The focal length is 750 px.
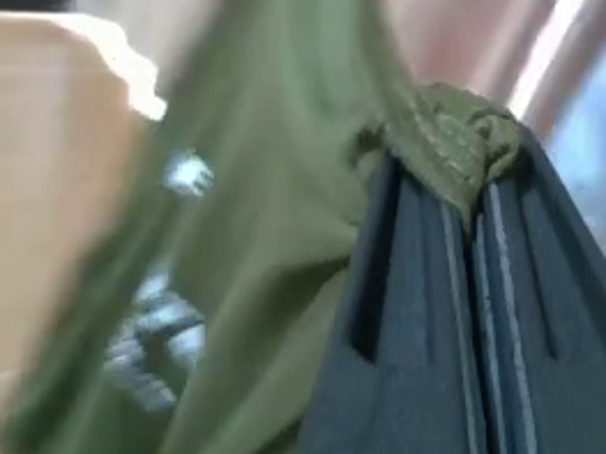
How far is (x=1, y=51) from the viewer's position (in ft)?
5.179

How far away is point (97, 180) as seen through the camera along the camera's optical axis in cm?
137.0

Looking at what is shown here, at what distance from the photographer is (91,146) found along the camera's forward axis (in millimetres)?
1425

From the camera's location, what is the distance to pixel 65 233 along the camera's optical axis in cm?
126.4

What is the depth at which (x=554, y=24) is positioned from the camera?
0.693 metres

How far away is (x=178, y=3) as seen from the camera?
49.50 inches

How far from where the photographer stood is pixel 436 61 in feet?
2.677

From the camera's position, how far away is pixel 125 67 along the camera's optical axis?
1.498 m

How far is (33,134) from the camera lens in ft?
4.653

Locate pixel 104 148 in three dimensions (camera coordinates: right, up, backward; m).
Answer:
(-0.360, 0.148, -1.434)

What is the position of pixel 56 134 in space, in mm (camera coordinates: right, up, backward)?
(-447, 173, -1432)

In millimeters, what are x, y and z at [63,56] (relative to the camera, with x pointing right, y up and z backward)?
(-484, 352, -1578)
